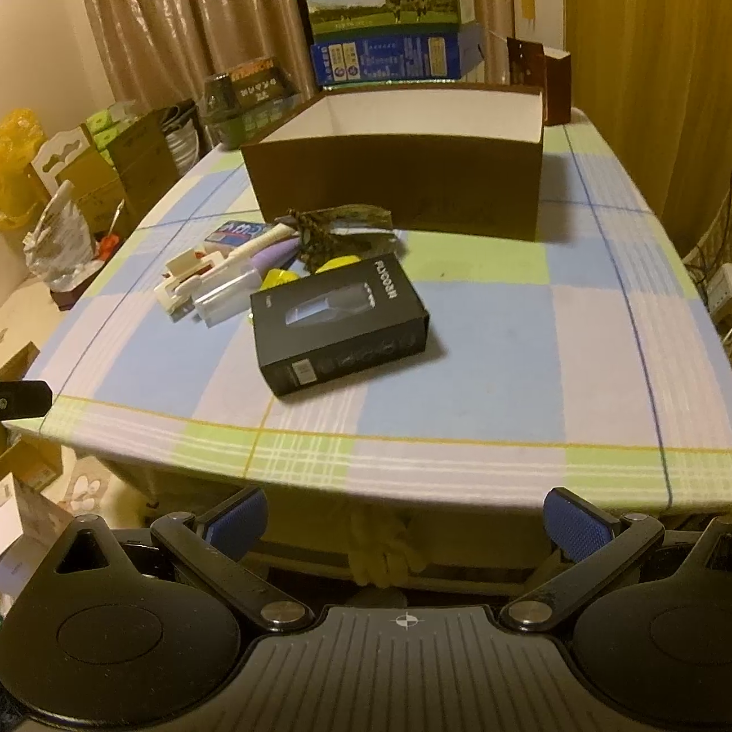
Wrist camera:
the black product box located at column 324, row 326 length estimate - 12.8cm.
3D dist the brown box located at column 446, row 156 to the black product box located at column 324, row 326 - 21.4cm.
